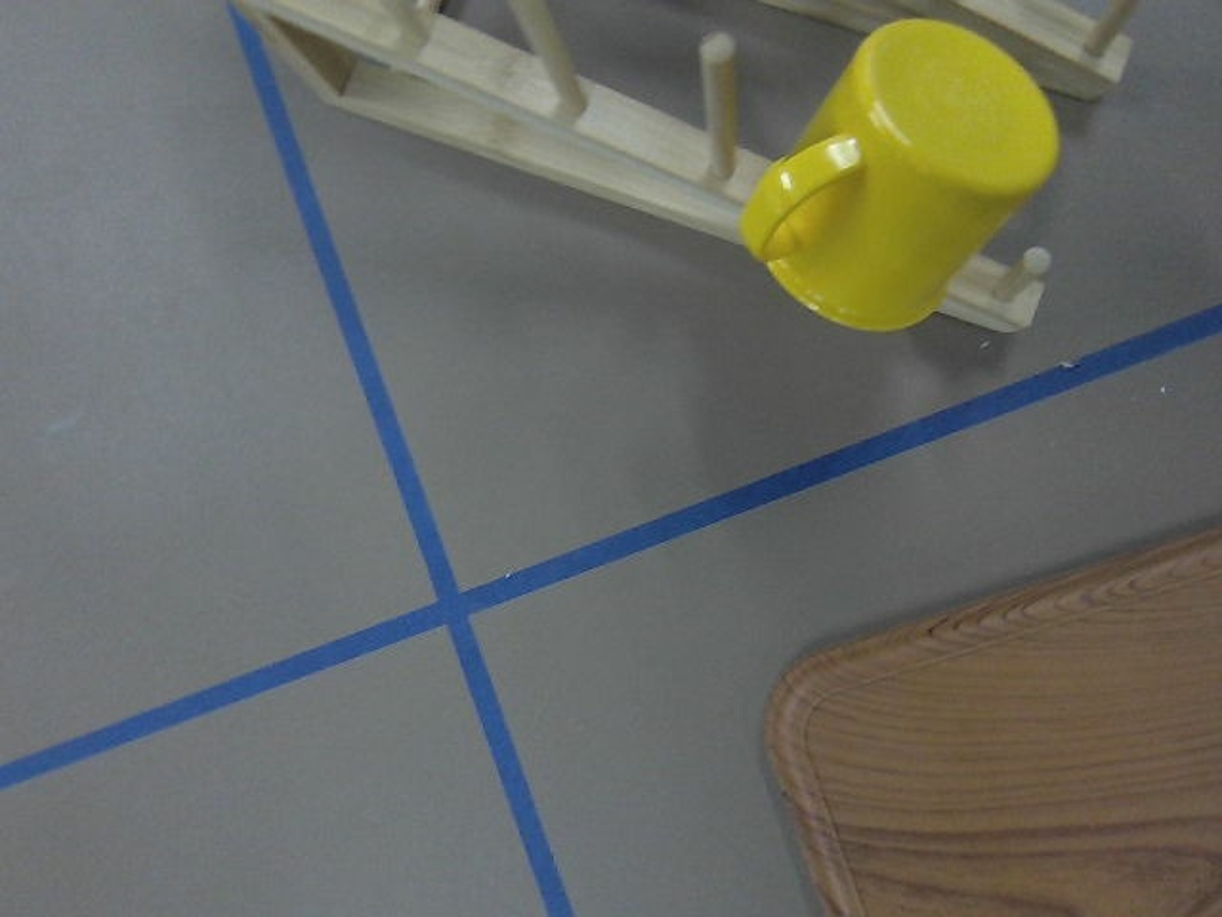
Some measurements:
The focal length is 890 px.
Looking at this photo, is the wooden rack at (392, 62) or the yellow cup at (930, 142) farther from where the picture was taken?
Farther: the wooden rack

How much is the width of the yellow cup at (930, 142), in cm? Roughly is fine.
It measures about 6 cm.

